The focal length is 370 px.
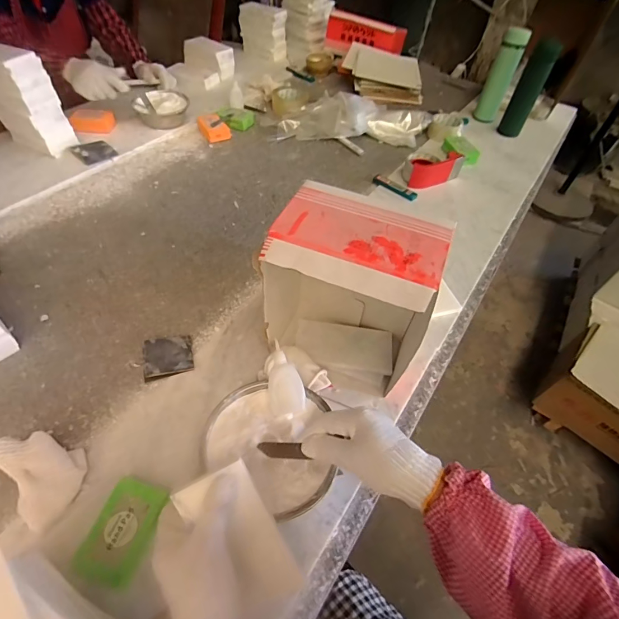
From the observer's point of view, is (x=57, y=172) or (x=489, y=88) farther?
(x=489, y=88)

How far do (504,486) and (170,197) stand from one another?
142.2 cm

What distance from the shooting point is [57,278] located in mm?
667

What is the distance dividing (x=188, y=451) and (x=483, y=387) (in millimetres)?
1384

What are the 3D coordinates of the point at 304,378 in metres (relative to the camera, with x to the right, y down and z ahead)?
(-0.007, 0.097, 0.517)

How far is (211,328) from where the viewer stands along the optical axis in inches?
24.21

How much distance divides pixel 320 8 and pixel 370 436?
67.87 inches

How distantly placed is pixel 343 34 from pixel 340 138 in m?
0.667

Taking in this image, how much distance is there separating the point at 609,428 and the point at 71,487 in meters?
1.500

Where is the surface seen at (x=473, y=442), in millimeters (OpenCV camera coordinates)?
(612, 495, 1378)

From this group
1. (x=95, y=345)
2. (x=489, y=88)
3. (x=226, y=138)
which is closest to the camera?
(x=95, y=345)

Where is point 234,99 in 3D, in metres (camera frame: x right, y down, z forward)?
(-0.229, -0.640, 1.126)

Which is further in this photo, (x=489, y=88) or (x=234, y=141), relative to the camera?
(x=489, y=88)

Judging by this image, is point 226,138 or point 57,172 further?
point 226,138

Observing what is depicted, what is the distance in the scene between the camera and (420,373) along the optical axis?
581 millimetres

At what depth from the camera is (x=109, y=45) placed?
4.146 ft

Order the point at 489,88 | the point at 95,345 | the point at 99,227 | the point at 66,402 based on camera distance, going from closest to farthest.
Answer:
the point at 66,402, the point at 95,345, the point at 99,227, the point at 489,88

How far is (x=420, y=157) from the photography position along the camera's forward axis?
3.103 ft

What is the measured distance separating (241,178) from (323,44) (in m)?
0.949

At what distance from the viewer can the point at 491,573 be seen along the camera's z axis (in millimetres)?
300

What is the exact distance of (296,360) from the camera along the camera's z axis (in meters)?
0.531

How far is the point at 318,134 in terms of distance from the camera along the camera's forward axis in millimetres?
1071

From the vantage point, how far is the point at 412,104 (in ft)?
4.196
